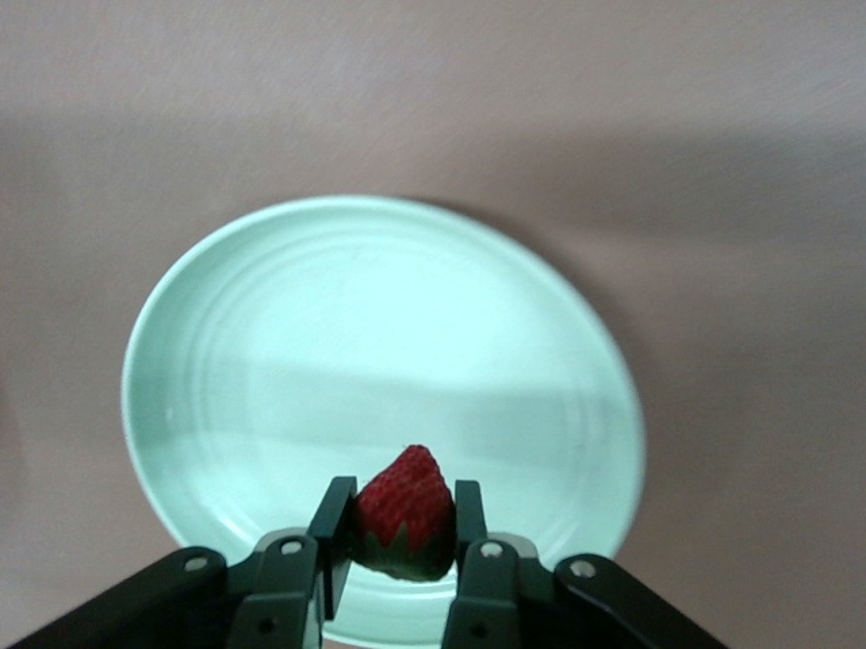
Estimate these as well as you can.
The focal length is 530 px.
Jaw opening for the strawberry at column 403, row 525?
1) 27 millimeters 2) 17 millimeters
1)
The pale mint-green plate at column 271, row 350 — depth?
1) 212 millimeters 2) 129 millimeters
1)
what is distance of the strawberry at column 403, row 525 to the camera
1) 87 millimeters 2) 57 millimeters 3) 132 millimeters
3)
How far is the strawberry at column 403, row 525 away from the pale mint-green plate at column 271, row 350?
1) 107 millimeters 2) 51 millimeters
1)
